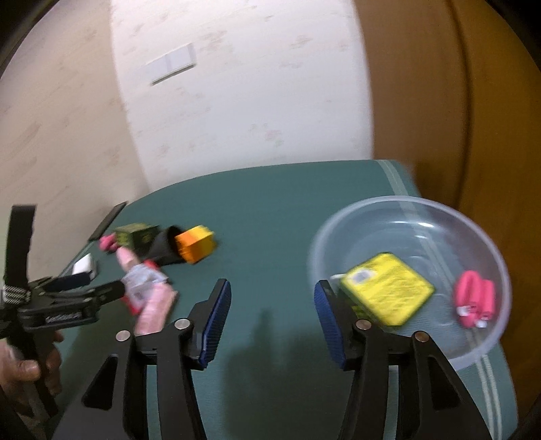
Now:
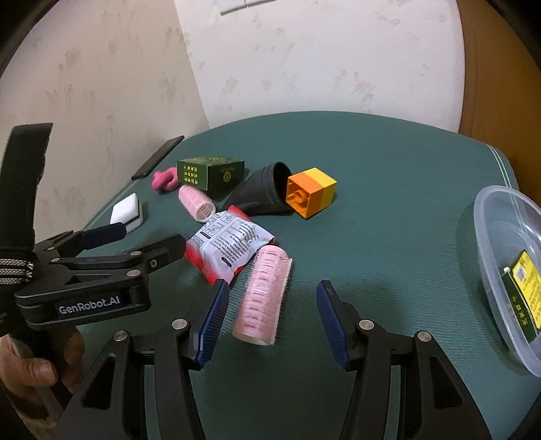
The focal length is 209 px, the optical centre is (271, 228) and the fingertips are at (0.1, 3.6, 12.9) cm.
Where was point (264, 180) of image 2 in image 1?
[162, 240]
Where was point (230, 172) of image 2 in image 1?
[149, 235]
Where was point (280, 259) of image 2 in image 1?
[165, 291]
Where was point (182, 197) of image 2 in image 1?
[118, 256]
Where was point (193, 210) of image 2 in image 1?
[124, 265]
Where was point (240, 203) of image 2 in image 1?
[152, 257]
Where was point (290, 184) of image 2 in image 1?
[178, 241]
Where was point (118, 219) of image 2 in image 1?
[77, 274]
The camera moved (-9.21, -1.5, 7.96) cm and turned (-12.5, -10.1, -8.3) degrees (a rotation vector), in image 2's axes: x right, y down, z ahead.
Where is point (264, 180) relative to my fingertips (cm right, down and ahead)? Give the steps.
Same point in image 1: (162, 240)
Lens distortion: too large to triangulate
Depth ≈ 19.4 cm
Right of the camera = (x - centre x) * depth / focal length = (264 - 271) * 19.4 / 209 = -0.6 cm
Down from the camera = (y - centre y) * depth / focal length = (180 - 228) * 19.4 / 209 = -4.5 cm
Offset = (right, down, depth) - fingertips = (-0.6, -4.5, 19.4) - (0.1, 3.6, 12.9) = (-0.7, -8.1, 6.5) cm
Would closing now pinch that exact spot? no
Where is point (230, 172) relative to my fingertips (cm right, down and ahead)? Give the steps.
Same point in image 1: (149, 235)
Lens distortion: too large to triangulate
Depth ≈ 24.6 cm
Right of the camera ≈ -5.0 cm
Down from the camera ≈ -6.8 cm
Offset = (right, down, depth) - fingertips = (-5.0, -6.8, 24.6) - (0.1, 3.6, 12.9) = (-5.1, -10.4, 11.7) cm
Would closing now pinch that exact spot? no
